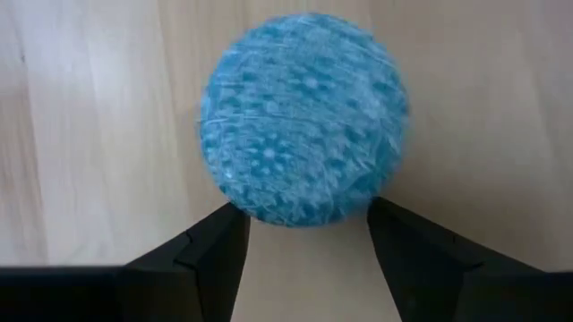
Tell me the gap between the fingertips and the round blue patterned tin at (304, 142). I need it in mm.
44
